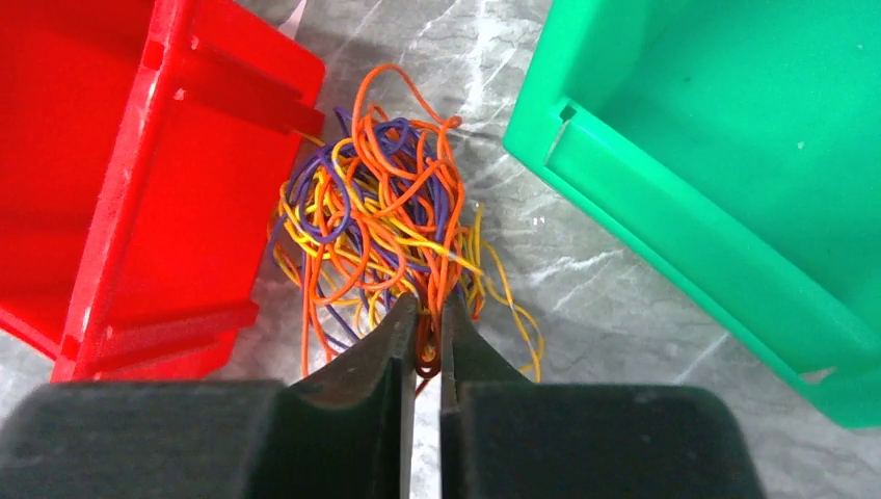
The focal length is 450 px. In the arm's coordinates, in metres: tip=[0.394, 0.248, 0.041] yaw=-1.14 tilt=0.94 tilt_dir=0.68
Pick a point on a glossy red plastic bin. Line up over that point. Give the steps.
Glossy red plastic bin: pixel (160, 88)
Going straight down, the gripper lands at: (459, 296)
Offset right in the image ≈ -0.059 m
Offset up in the image ≈ 0.061 m
Image right, in the arm's axes = (cos(yaw), sin(yaw)) = (cos(-1.14), sin(-1.14)) = (0.418, -0.909)
Image up, in the arm's axes = (-sin(yaw), cos(yaw)) = (0.909, 0.418)
Move = offset right * image right + offset up * image up = -0.059 * (0.418, -0.909) + 0.061 * (0.909, 0.418) = (0.031, 0.079) m
Goal = tip + move = (0.394, 0.248) + (0.031, 0.079) = (0.425, 0.327) m
Length of the move = sqrt(0.031^2 + 0.079^2) = 0.085 m
Lined up to begin with (within 0.02 m)? 0.085 >= 0.02, so no
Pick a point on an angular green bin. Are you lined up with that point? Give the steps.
Angular green bin: pixel (695, 122)
Going straight down, the gripper lands at: (459, 296)
Offset right in the image ≈ 0.084 m
Offset up in the image ≈ 0.060 m
Image right, in the arm's axes = (cos(yaw), sin(yaw)) = (cos(-1.14), sin(-1.14)) = (0.418, -0.909)
Image up, in the arm's axes = (-sin(yaw), cos(yaw)) = (0.909, 0.418)
Move = offset right * image right + offset up * image up = 0.084 * (0.418, -0.909) + 0.060 * (0.909, 0.418) = (0.090, -0.051) m
Goal = tip + move = (0.394, 0.248) + (0.090, -0.051) = (0.484, 0.197) m
Length of the move = sqrt(0.090^2 + (-0.051)^2) = 0.103 m
Lined up (within 0.02 m)? 0.103 >= 0.02, so no
